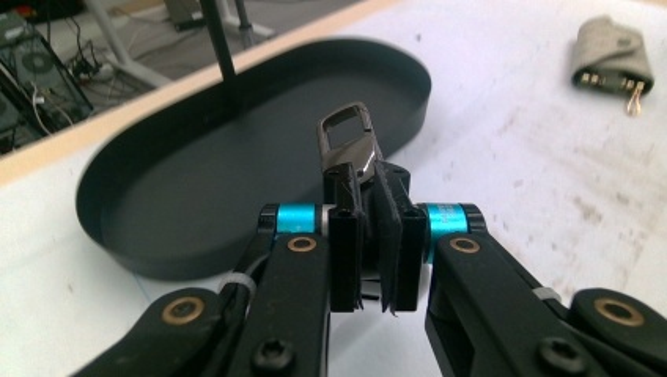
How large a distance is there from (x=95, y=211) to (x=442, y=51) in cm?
37.2

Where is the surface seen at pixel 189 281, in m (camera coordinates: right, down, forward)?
(-0.089, 0.058, 0.210)

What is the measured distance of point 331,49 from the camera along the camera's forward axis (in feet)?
1.160

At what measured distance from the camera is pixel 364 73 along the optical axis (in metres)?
0.354

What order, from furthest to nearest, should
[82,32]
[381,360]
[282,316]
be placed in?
[82,32] → [381,360] → [282,316]

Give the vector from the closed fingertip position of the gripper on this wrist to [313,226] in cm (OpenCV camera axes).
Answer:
(-1.5, 0.3, -2.3)

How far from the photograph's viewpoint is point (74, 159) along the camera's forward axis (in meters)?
0.293

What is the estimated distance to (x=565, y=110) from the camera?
31.2 centimetres

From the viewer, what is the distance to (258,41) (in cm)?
175.6

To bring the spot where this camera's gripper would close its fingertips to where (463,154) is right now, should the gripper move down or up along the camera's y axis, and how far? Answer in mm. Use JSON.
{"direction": "up", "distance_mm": 35}

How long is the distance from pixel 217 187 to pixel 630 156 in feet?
1.072

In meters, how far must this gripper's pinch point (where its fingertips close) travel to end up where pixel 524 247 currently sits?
0.159

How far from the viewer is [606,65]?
31.1 cm

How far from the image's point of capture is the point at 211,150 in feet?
0.940

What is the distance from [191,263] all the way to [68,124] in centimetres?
145.8

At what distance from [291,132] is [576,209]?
8.86 inches

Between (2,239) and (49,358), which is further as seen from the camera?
(2,239)

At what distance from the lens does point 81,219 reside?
0.216m

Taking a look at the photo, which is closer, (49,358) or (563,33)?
(49,358)

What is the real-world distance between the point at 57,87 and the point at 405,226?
1681mm

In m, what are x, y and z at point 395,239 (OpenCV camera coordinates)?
(0.015, 0.013, 0.084)

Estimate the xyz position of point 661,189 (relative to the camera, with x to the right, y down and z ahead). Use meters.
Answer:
(0.240, 0.000, 0.248)

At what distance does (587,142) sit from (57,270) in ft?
1.335

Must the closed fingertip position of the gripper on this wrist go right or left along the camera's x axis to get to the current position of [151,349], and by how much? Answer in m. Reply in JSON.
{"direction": "left", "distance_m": 0.036}

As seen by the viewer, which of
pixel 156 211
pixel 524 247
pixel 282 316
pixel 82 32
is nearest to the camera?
pixel 282 316

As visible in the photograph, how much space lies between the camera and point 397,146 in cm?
27.4

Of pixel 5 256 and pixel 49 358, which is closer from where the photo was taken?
pixel 49 358
